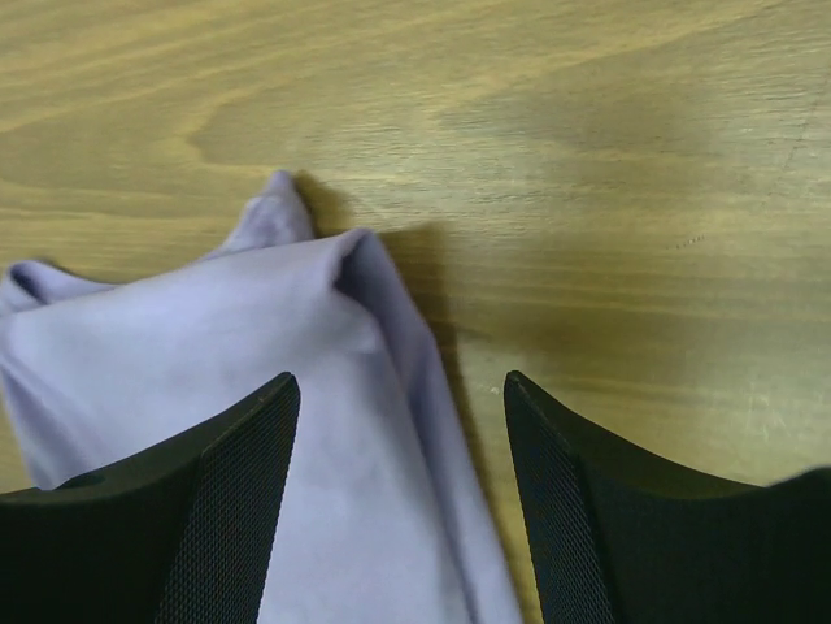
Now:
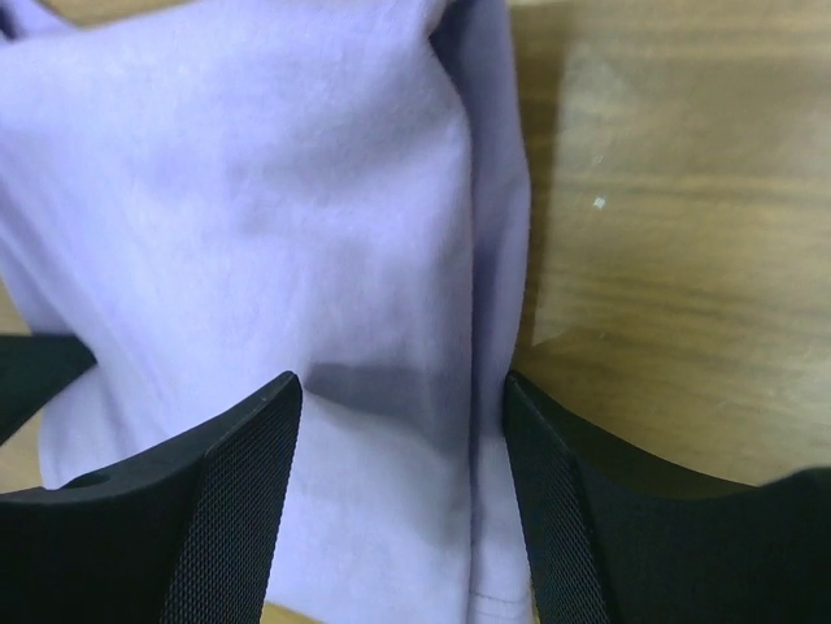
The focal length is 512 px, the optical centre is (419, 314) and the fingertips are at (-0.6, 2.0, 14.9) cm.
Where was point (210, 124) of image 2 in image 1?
[204, 349]
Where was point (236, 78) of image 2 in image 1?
[220, 320]
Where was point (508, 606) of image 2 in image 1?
out of view
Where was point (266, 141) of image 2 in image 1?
[246, 355]
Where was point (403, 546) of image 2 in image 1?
out of view
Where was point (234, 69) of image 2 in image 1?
[217, 314]
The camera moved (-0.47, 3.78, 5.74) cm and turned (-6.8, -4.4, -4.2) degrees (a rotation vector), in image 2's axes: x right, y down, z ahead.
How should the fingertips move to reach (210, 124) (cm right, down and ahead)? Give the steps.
Same point in image 1: (204, 349)
Lens distortion: small
With the camera's turn undone = (204, 349) rotated by (6.8, 4.4, 4.2) degrees = (249, 274)
Shift in y = 274 − 124 = 150 px
Pixels from centre = 274 − 314 = -40 px
Depth = (focal length × move down − pixels from centre × move ahead) / shift = (512 × 3.78 − (-40) × 5.74) / 150 = (1935.36 − (-229.6)) / 150 = 2164.96 / 150 = 14.4 cm
Right of the camera = (x − centre x) × depth / focal length = (210 − 419) × 14.4 / 512 = -5.9 cm
Down from the camera = (y − centre y) × depth / focal length = (124 − 314) × 14.4 / 512 = -5.3 cm
Offset = (right, down, depth) − fingertips = (-5.9, -5.3, 14.4) − (-0.6, 2.0, 14.9) = (-5.3, -7.3, -0.5) cm
Would closing now pinch that exact spot? no
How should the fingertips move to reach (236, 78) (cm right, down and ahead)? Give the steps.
Same point in image 1: (220, 320)
Lens distortion: small
With the camera's turn undone = (220, 320) rotated by (6.8, 4.4, 4.2) degrees = (265, 247)
Shift in y = 247 − 78 = 169 px
Pixels from centre = 247 − 314 = -67 px
Depth = (focal length × move down − pixels from centre × move ahead) / shift = (512 × 3.78 − (-67) × 5.74) / 169 = (1935.36 − (-384.58)) / 169 = 2319.94 / 169 = 13.7 cm
Right of the camera = (x − centre x) × depth / focal length = (236 − 419) × 13.7 / 512 = -4.9 cm
Down from the camera = (y − centre y) × depth / focal length = (78 − 314) × 13.7 / 512 = -6.3 cm
Offset = (right, down, depth) − fingertips = (-4.9, -6.3, 13.7) − (-0.6, 2.0, 14.9) = (-4.3, -8.3, -1.2) cm
Would closing now pinch that exact spot? no
